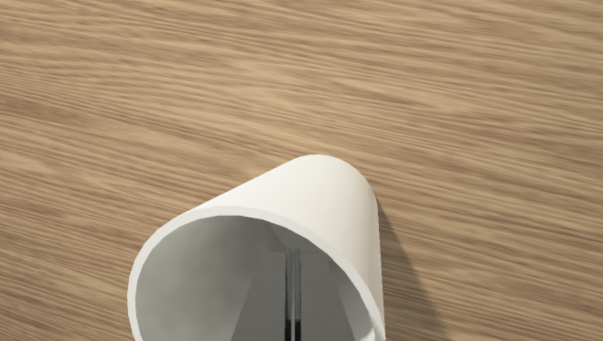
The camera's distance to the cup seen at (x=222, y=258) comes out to 20.9 centimeters.
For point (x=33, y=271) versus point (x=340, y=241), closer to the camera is point (x=340, y=241).
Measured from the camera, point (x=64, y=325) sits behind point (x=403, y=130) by 9.4 centimeters.
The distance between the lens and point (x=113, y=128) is 26.4 centimeters.
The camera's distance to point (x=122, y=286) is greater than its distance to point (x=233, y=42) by 6.3 centimeters.
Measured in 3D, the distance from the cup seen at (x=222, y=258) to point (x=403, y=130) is 10.2 centimeters.
